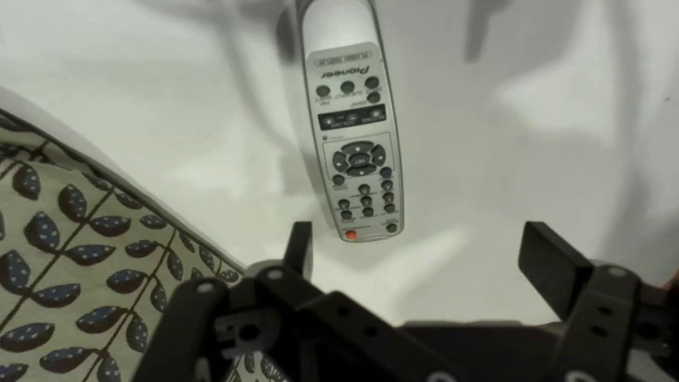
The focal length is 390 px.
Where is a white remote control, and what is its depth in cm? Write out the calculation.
Pixel: (356, 130)
Opposite edges: (311, 126), (395, 111)
Apparent size = √((395 − 311)² + (126 − 111)²) = 85 px
Actual size ≈ 4.5 cm
Depth = focal length × actual size / apparent size = 390 × 4.5 / 85 = 20.6 cm
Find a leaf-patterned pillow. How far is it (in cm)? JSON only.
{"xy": [79, 254], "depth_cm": 19.8}
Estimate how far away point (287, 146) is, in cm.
23.3
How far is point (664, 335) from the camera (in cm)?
11.2
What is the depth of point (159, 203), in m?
0.249
